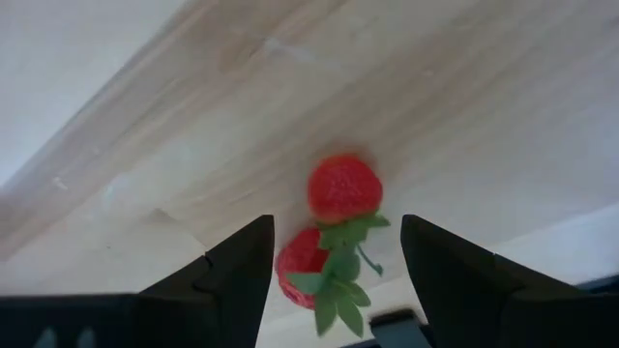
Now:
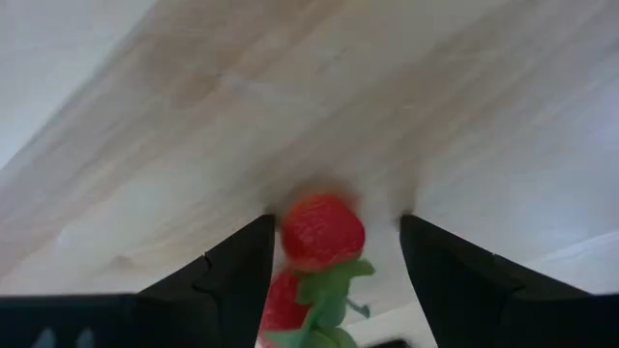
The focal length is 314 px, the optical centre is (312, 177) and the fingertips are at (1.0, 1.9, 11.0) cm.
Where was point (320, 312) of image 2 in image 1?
[338, 265]
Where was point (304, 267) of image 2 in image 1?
[325, 218]
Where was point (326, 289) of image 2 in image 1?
[344, 238]
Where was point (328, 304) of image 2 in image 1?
[345, 257]
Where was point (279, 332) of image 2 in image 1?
[300, 273]
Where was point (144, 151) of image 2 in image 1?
[189, 109]
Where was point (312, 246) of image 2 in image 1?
[333, 200]
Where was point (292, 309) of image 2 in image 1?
[314, 255]
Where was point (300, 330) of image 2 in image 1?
[319, 274]
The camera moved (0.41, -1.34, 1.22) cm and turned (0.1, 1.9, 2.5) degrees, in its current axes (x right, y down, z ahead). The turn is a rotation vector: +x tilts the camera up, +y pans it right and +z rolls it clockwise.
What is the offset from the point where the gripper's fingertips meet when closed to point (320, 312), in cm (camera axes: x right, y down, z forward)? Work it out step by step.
Same point in image 1: (338, 265)
Lens distortion: small
Corrected for the turn = (338, 265) rotated by (-0.1, -1.9, -2.5) degrees = (331, 264)
Disparity in y = 264 - 312 = -48 px
Pixels from centre = 264 - 177 = 87 px
Depth = (focal length · move down - pixels from centre · move ahead) / disparity = (314 · (-1.34) - 87 · 1.22) / (-48) = (-420.76 - 106.14) / (-48) = -526.9 / (-48) = 11.0 cm
Right of the camera = (x - centre x) · depth / focal length = (320 - 312) · 11.0 / 314 = 0.3 cm
Down from the camera = (y - centre y) · depth / focal length = (312 - 177) · 11.0 / 314 = 4.7 cm
From the fingertips = (right, down, depth) - fingertips = (0.3, 4.7, 11.0) - (1.0, 1.9, 11.0) = (-0.7, 2.8, 0.0) cm
Between the fingers? no
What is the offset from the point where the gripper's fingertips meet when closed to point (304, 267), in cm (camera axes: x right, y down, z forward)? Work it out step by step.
Same point in image 1: (325, 218)
Lens distortion: small
Corrected for the turn = (325, 218) rotated by (-0.1, -1.9, -2.5) degrees = (316, 218)
Disparity in y = 218 - 267 = -49 px
Pixels from centre = 218 - 177 = 41 px
Depth = (focal length · move down - pixels from centre · move ahead) / disparity = (314 · (-1.34) - 41 · 1.22) / (-49) = (-420.76 - 50.02) / (-49) = -470.78 / (-49) = 9.6 cm
Right of the camera = (x - centre x) · depth / focal length = (304 - 312) · 9.6 / 314 = -0.2 cm
Down from the camera = (y - centre y) · depth / focal length = (267 - 177) · 9.6 / 314 = 2.8 cm
From the fingertips = (right, down, depth) - fingertips = (-0.2, 2.8, 9.6) - (1.0, 1.9, 11.0) = (-1.2, 0.9, -1.4) cm
Between the fingers? yes
